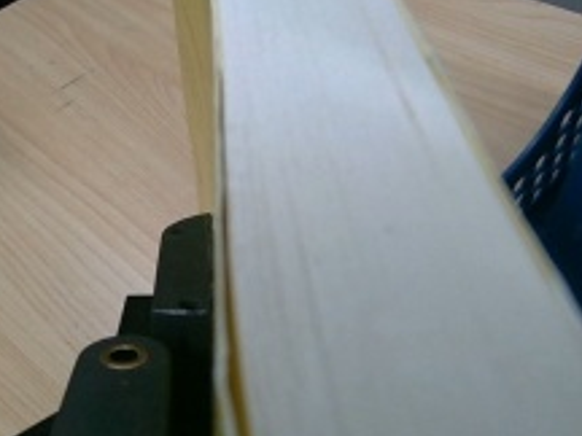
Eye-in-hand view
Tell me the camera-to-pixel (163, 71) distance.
43.3 centimeters
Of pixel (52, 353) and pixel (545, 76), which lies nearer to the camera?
pixel (52, 353)
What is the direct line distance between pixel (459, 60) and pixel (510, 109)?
5.7 centimeters
